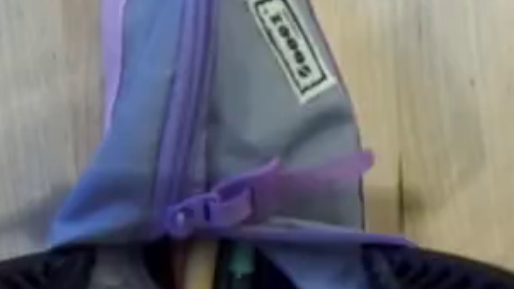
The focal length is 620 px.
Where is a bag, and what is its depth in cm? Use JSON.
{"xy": [232, 160], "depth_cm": 19.6}
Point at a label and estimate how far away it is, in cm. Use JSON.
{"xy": [276, 14], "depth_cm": 20.5}
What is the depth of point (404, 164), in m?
0.268
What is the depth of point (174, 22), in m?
0.190
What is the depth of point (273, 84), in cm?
20.1
